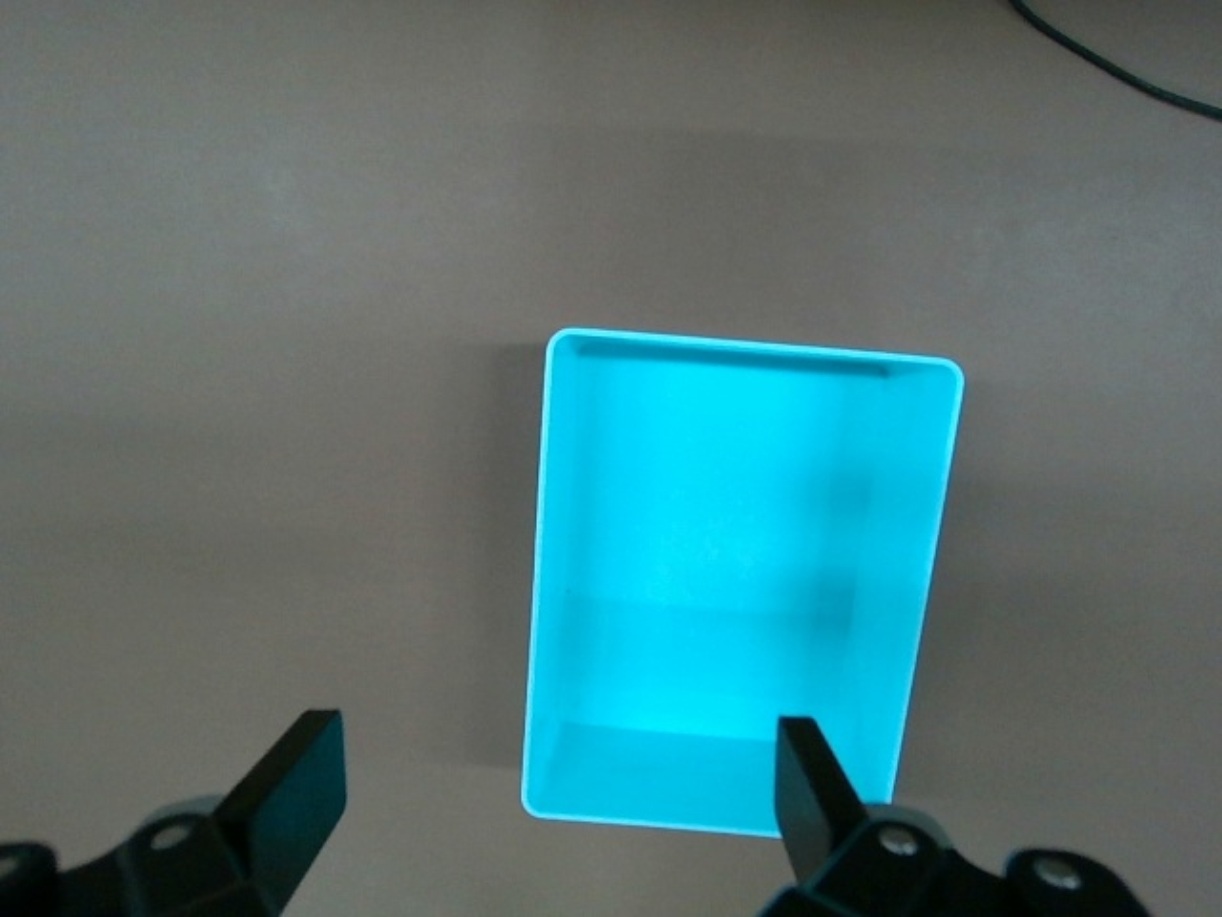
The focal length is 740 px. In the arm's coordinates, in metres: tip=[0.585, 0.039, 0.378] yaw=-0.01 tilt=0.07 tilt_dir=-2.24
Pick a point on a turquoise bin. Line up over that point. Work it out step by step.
Turquoise bin: at (739, 491)
Going straight down, the gripper lands at: (618, 454)
Offset right in the picture ≈ 0.088 m
Offset up in the picture ≈ -0.027 m
Picture right, in the arm's axes = (cos(yaw), sin(yaw)) = (cos(-0.01), sin(-0.01)) = (1.000, -0.010)
Picture up, in the arm's axes = (-sin(yaw), cos(yaw)) = (0.010, 1.000)
Move = offset right × picture right + offset up × picture up = 0.088 × (1.000, -0.010) + (-0.027) × (0.010, 1.000) = (0.088, -0.028) m
New position = tip + move = (0.585, 0.039) + (0.088, -0.028) = (0.673, 0.011) m
Length of the move = √(0.088² + (-0.028)²) = 0.092 m
Lined up before moving (within 0.02 m)? 0.092 ≥ 0.02, so no
